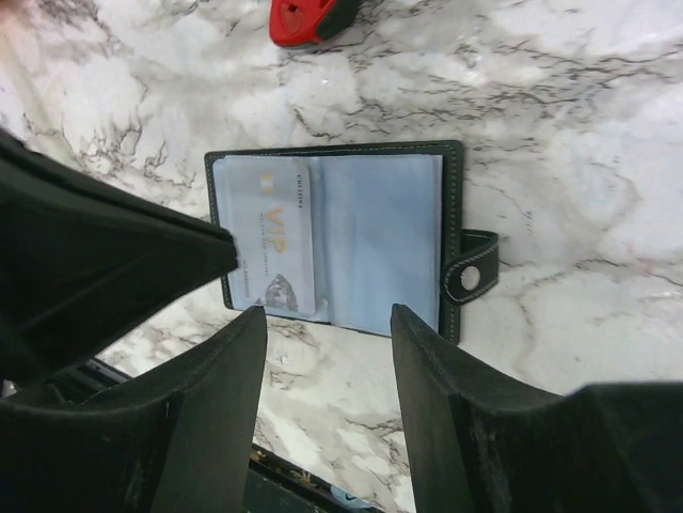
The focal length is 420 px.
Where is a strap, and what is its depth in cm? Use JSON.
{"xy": [471, 275], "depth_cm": 17.0}
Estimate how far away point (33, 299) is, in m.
0.134
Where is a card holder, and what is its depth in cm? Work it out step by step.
Pixel: (364, 218)
Opposite edges: (348, 145), (357, 330)
Apparent size = sqrt((357 - 348)^2 + (330 - 145)^2) = 185 px
Physical size ≈ 10.0 cm
Distance from the camera = focal length * physical size / apparent size = 420 * 10.0 / 185 = 22.7 cm
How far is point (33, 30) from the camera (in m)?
0.312
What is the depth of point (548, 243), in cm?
18.4
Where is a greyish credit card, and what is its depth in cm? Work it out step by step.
Pixel: (267, 197)
Opposite edges: (263, 157), (270, 307)
Apparent size = sqrt((270 - 263)^2 + (307 - 157)^2) = 150 px
Physical size ≈ 9.0 cm
Distance from the camera = focal length * physical size / apparent size = 420 * 9.0 / 150 = 25.2 cm
